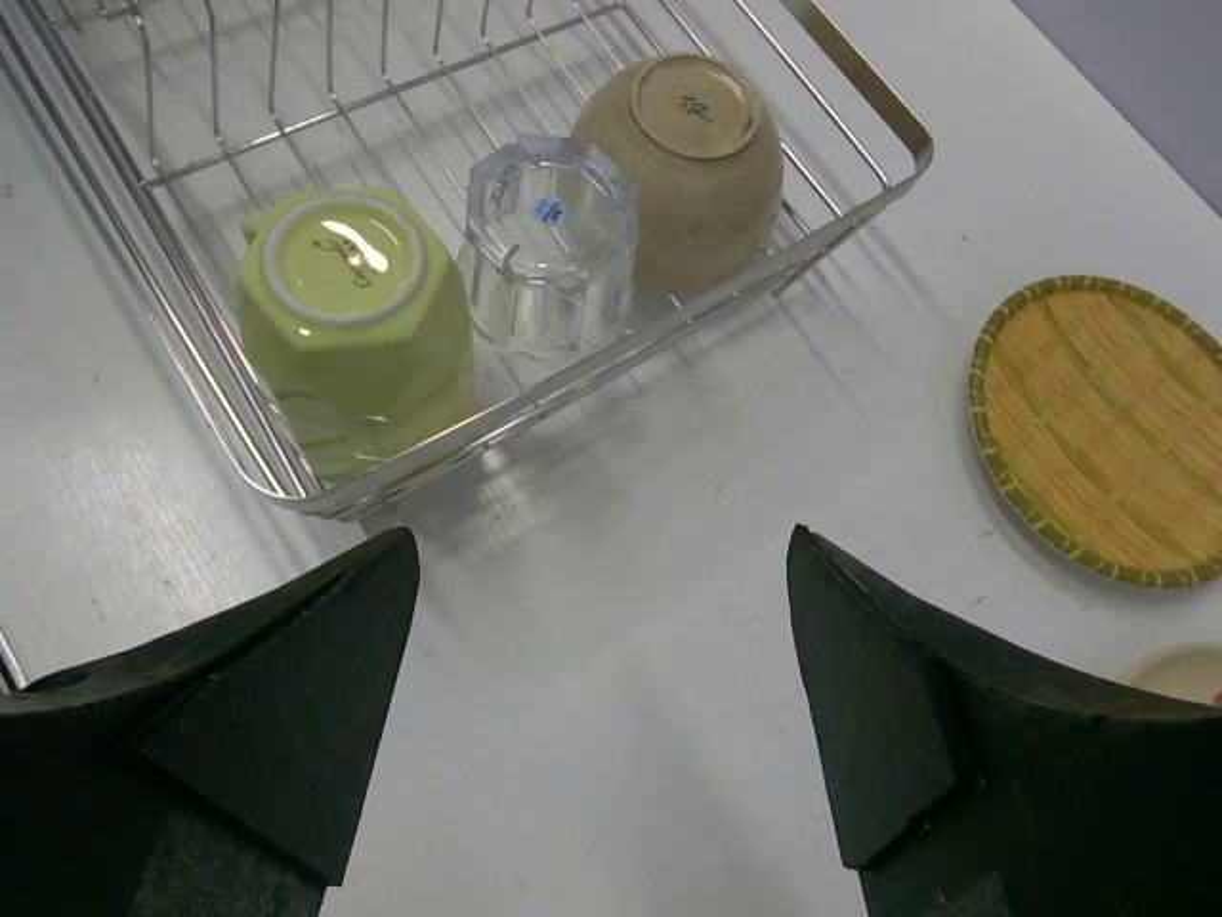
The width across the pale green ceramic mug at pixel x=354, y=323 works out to 7 centimetres.
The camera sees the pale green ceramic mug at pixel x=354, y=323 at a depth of 22 centimetres.
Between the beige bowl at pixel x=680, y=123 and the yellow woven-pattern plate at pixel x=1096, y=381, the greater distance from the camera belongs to the yellow woven-pattern plate.
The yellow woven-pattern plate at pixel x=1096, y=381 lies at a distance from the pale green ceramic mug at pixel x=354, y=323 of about 40 centimetres.
